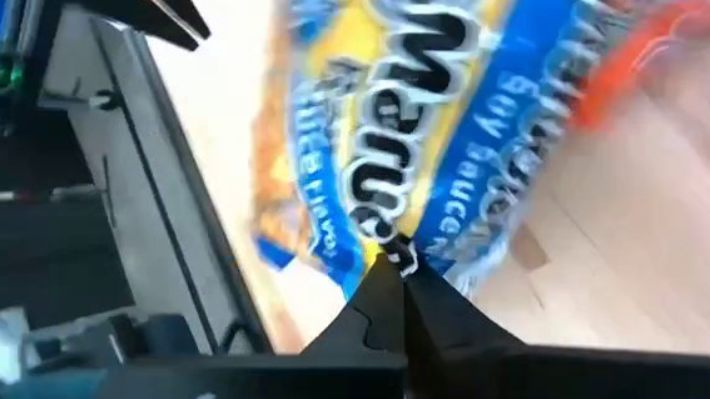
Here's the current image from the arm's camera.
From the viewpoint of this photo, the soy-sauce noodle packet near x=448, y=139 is 96 millimetres away.
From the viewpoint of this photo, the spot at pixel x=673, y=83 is 98 millimetres away.
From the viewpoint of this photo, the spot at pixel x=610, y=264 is 108 millimetres away.
